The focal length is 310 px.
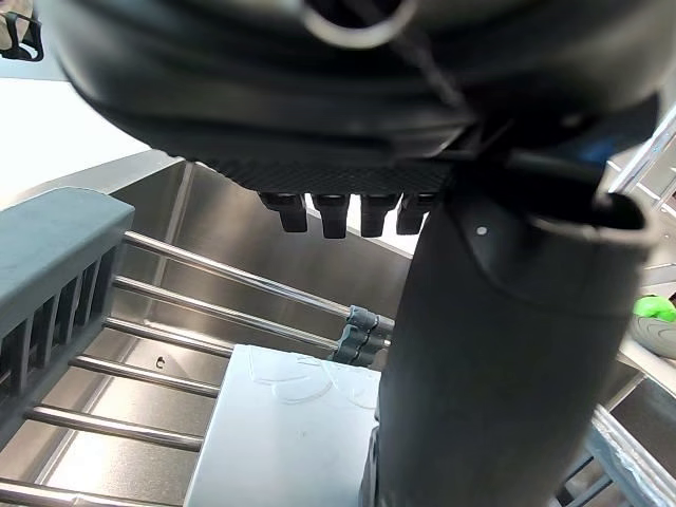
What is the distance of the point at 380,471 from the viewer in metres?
0.085

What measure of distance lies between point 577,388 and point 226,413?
0.388 ft

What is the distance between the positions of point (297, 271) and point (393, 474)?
32.3cm

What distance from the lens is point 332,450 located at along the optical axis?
12.8 cm

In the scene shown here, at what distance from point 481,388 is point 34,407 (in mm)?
171

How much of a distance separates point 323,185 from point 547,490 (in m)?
0.080

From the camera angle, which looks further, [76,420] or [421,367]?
[76,420]

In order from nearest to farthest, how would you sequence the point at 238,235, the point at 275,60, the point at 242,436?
the point at 275,60, the point at 242,436, the point at 238,235

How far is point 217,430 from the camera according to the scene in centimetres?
11.8

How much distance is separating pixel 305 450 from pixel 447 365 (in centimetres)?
9.1

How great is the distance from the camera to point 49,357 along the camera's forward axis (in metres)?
0.133

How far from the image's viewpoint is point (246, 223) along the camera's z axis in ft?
1.180

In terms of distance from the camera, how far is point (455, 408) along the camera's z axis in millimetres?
60

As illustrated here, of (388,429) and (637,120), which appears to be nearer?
(637,120)

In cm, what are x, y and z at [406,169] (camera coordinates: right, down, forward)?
(1.1, -2.1, 6.7)

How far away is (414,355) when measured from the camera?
6.6 cm

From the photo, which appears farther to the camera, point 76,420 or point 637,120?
point 76,420

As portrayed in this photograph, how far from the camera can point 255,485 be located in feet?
0.360

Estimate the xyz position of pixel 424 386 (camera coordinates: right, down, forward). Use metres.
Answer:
(0.014, 0.023, 0.064)

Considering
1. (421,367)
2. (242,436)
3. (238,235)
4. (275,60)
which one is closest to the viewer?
(275,60)

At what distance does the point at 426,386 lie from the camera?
6.3 cm

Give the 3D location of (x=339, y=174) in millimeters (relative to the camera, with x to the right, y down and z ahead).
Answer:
(-3, -22, 72)
